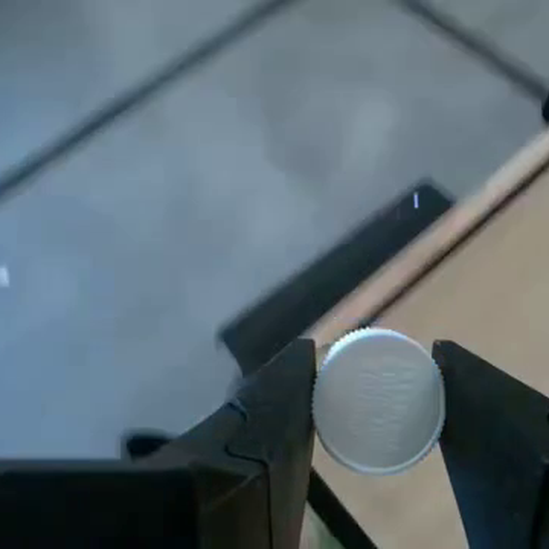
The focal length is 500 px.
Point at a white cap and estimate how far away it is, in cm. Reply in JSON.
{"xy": [380, 395], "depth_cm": 9.3}
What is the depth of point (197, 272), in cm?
131.3
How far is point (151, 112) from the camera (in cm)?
153.6
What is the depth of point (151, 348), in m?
1.242
